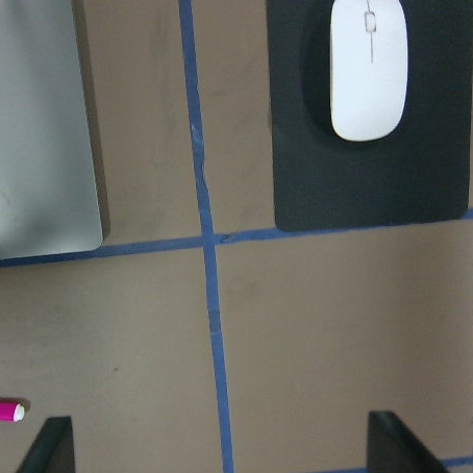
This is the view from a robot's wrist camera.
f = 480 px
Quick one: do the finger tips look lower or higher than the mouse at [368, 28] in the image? Lower
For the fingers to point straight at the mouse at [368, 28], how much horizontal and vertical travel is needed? Right by 5.0 inches / up by 7.9 inches
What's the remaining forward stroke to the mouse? 8.9 inches
